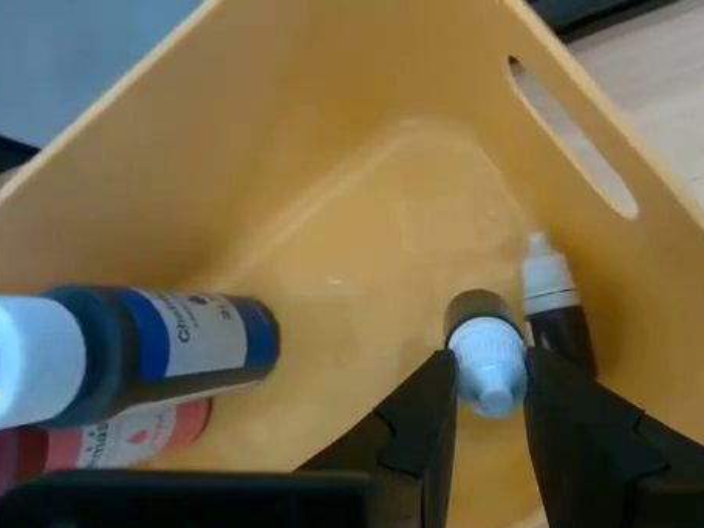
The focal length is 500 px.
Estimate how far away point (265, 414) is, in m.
0.188
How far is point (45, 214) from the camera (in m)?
0.127
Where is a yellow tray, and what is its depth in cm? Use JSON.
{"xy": [319, 168], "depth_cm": 17.9}
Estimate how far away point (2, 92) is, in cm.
122.2
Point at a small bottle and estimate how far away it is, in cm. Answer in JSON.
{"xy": [78, 355], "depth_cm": 10.8}
